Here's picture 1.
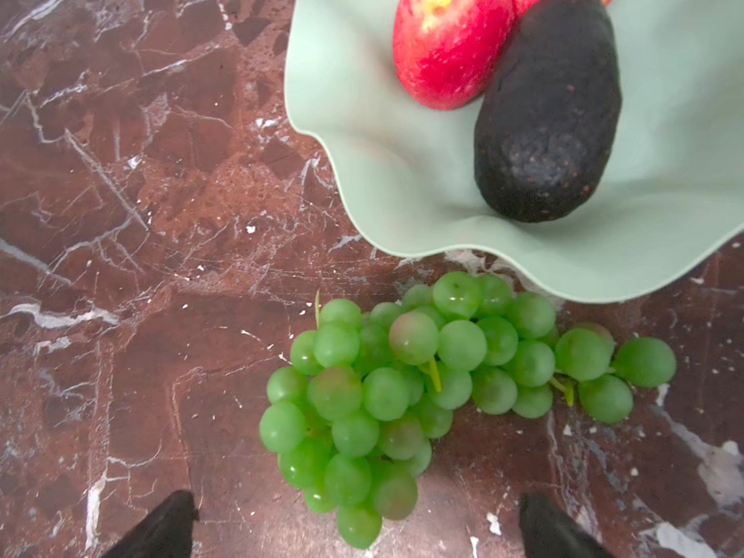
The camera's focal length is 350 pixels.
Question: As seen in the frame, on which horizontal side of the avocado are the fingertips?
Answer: left

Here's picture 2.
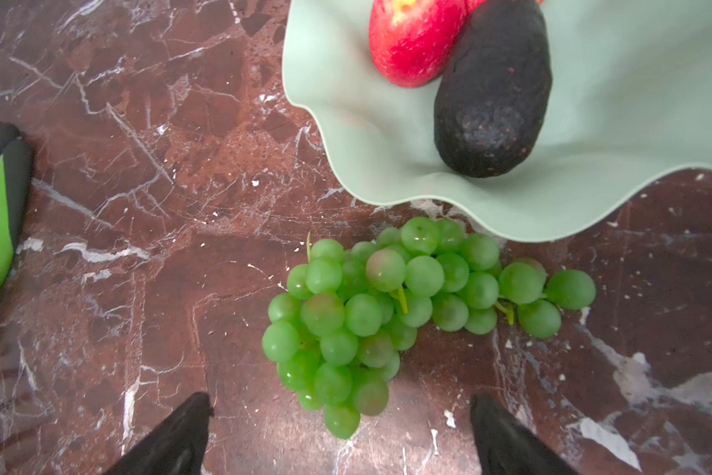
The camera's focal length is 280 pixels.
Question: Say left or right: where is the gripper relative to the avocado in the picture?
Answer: left

